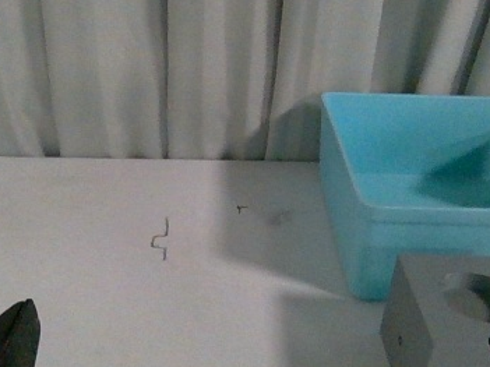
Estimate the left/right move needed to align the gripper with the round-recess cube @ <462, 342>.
For the round-recess cube @ <462, 342>: 5.8 inches to the right.
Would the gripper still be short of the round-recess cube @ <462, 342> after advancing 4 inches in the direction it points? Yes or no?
Yes
